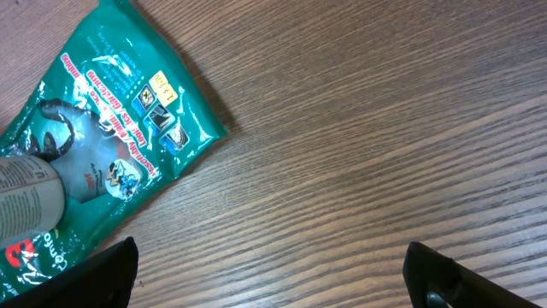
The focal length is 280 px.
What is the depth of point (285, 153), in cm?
18.4
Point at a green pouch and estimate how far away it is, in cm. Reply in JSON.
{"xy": [116, 121], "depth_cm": 19.6}
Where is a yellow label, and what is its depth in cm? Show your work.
Pixel: (162, 88)
Endpoints: (153, 75), (171, 102)
Size in the image = sqrt((171 - 153)^2 + (102 - 75)^2) = 32 px
True size: about 2.1 cm
Distance = focal length * true size / size in the image = 280 * 2.1 / 32 = 18.4 cm
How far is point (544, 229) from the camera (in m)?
0.15
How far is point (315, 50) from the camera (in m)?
0.17
